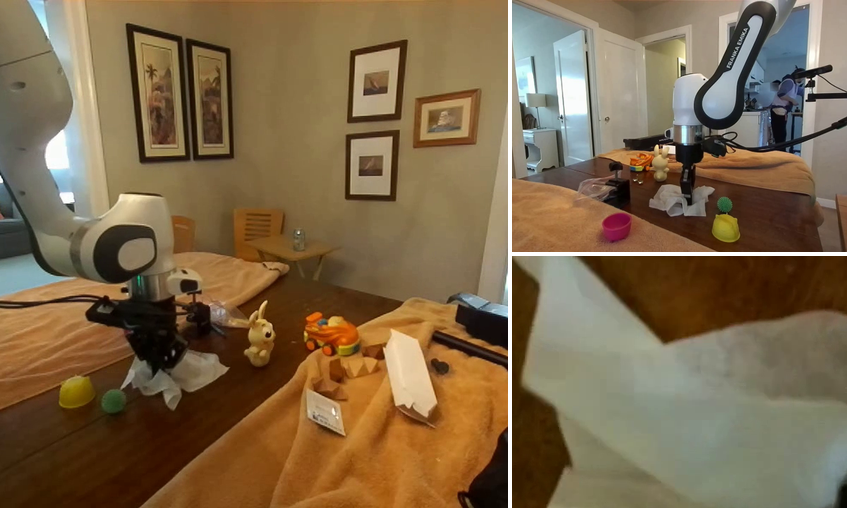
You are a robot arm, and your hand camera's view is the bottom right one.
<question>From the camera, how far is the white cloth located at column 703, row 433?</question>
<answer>6.2 inches</answer>
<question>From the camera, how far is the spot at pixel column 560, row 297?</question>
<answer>6.0 inches</answer>
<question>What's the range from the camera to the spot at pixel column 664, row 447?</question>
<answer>6.2 inches</answer>
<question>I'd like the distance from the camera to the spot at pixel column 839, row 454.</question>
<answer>6.0 inches</answer>
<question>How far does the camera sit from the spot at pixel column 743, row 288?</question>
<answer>6.1 inches</answer>
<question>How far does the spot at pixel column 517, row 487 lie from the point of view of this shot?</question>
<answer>6.7 inches</answer>
